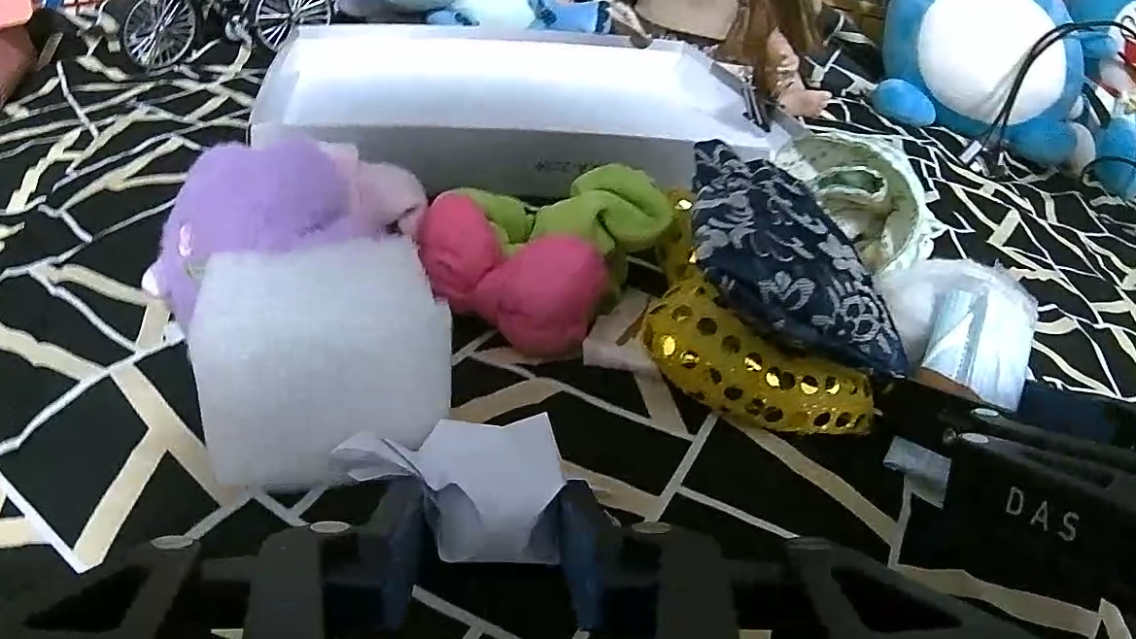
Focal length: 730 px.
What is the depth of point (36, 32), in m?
0.493
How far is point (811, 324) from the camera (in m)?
0.191
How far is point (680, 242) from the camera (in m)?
0.253
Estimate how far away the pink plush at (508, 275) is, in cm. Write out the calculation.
Actual size ≈ 6.4 cm
Edges: (417, 232), (593, 316)
Size in the image = √((593 − 417)² + (316 − 232)²) = 195 px
Depth = focal length × actual size ÷ size in the image = 730 × 6.4 ÷ 195 = 24.0 cm
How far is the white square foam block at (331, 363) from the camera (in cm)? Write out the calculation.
Actual size ≈ 6.6 cm
Edges: (196, 377), (451, 352)
Size in the image = √((451 − 196)² + (377 − 352)²) = 256 px
Depth = focal length × actual size ÷ size in the image = 730 × 6.6 ÷ 256 = 18.8 cm
